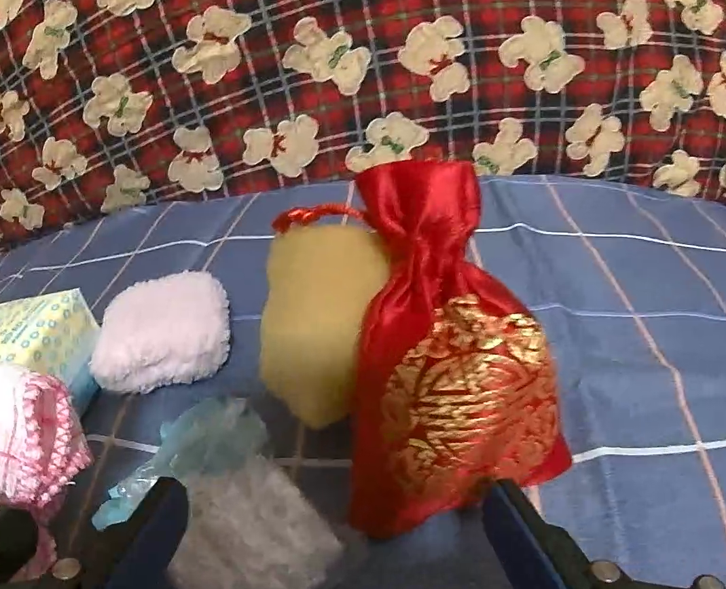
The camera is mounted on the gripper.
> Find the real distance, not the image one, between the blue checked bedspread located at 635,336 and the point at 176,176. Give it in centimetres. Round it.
41 cm
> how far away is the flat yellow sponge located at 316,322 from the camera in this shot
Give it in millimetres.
134 mm
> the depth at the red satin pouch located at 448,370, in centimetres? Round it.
11 cm
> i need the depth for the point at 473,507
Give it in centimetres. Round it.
13 cm
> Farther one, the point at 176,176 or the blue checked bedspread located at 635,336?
the point at 176,176
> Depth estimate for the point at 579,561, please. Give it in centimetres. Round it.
6 cm
